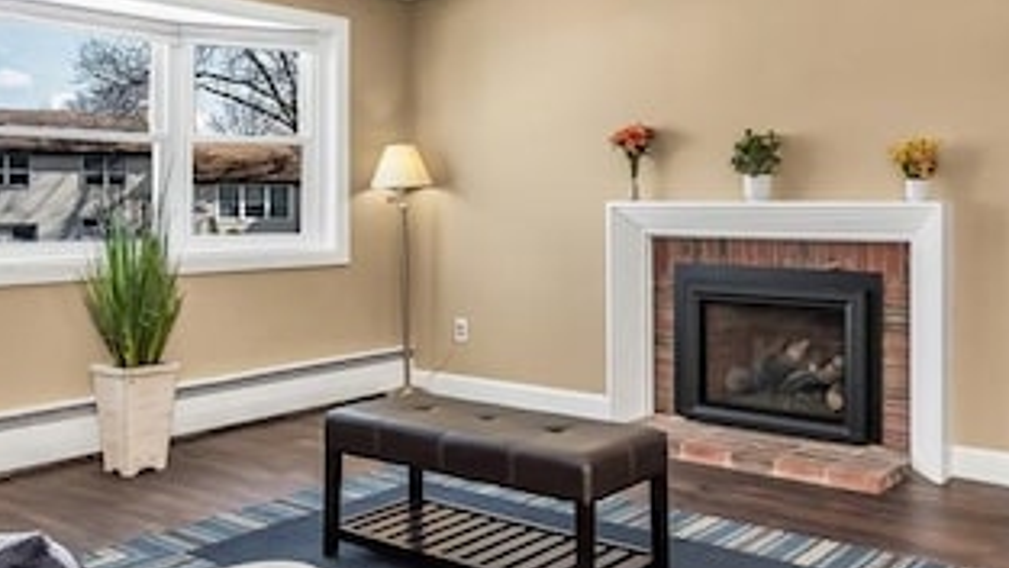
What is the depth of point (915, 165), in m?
4.34
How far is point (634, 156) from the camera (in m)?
5.19
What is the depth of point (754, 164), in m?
4.77
